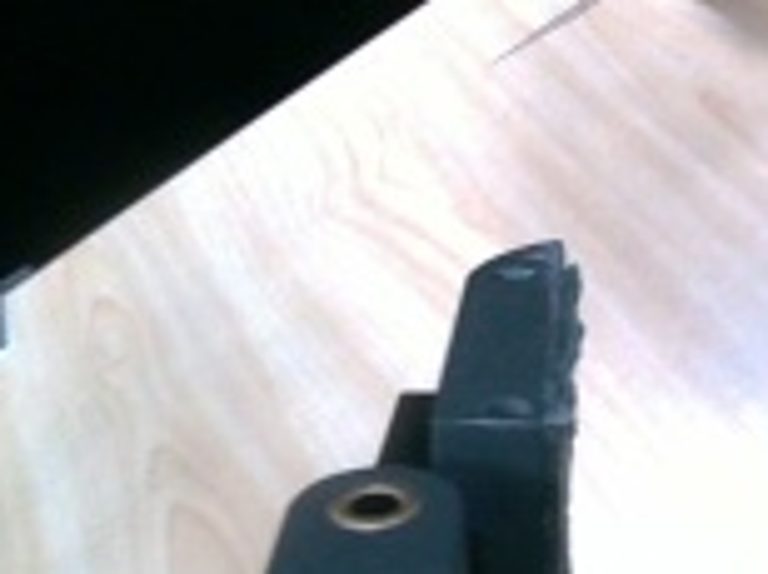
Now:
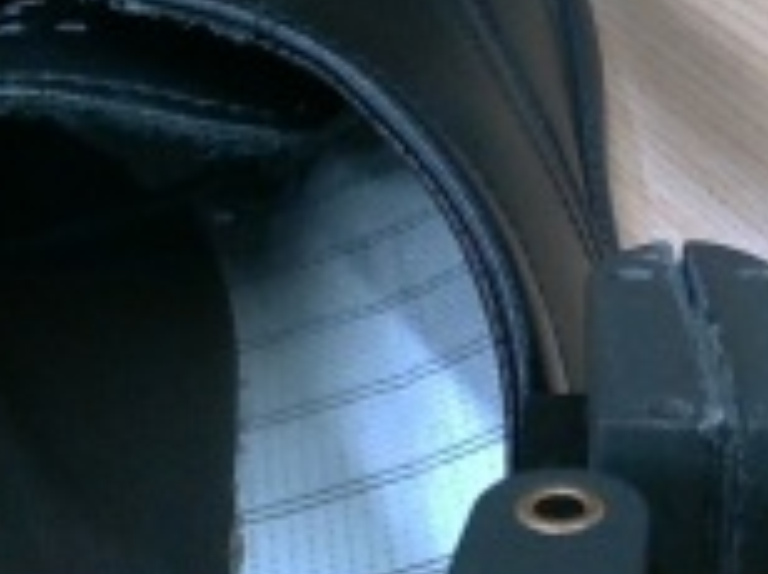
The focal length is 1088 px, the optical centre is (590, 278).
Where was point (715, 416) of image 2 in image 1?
moved
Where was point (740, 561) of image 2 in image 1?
moved
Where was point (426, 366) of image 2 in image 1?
out of view
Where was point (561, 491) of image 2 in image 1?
on the gripper
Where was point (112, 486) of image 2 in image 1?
out of view
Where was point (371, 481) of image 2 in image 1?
out of view
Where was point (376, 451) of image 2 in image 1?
out of view
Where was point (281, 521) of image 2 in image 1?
out of view
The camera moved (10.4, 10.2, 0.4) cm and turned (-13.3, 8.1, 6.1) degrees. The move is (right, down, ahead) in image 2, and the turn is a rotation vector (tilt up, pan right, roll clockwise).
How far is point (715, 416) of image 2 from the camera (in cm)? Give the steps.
Match in image 1: it moved, so can't triangulate
Depth ≈ 8.0 cm
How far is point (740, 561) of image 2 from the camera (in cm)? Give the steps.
Match in image 1: it moved, so can't triangulate
Depth ≈ 8.1 cm
